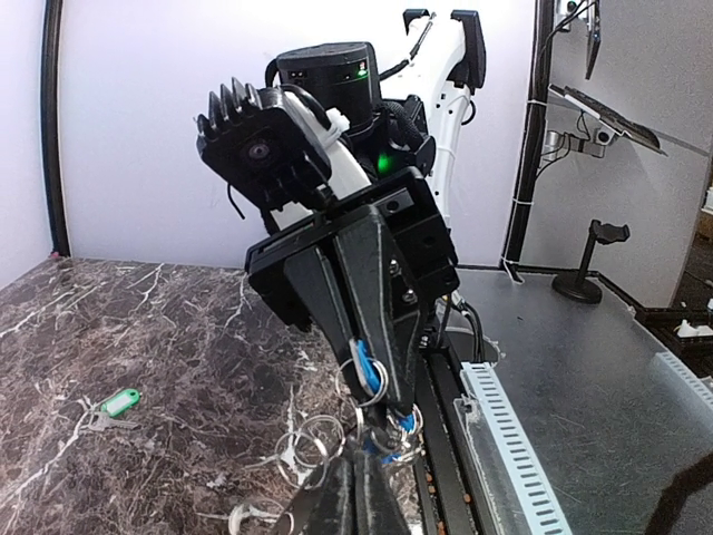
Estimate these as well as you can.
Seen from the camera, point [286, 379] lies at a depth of 41.5 centimetres.
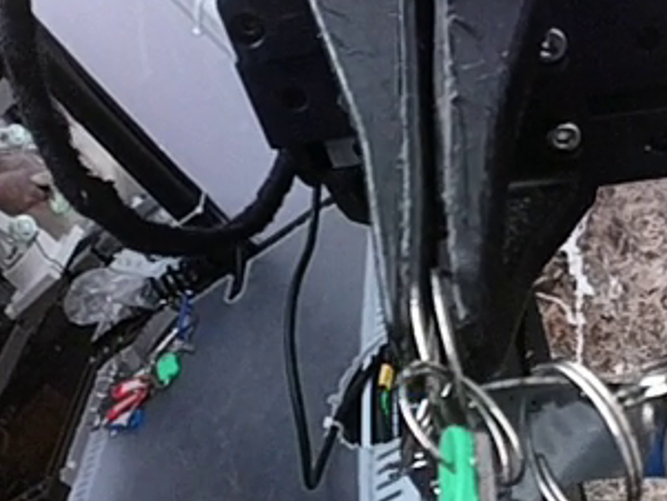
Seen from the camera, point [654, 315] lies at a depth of 36.4 centimetres.
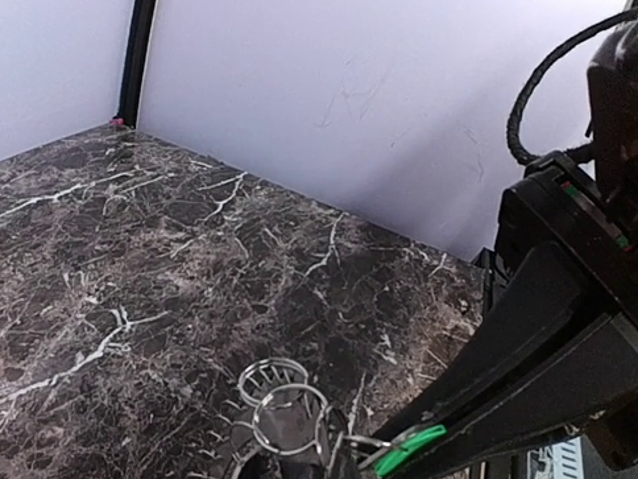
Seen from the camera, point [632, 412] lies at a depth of 11.4 centimetres.
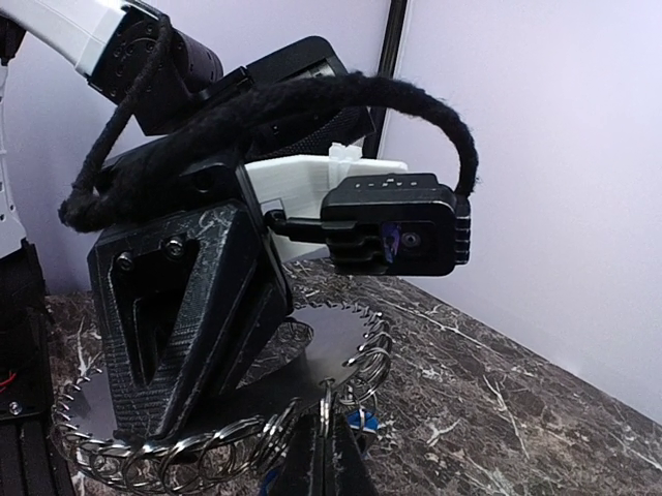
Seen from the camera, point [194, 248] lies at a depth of 11.1 centimetres.
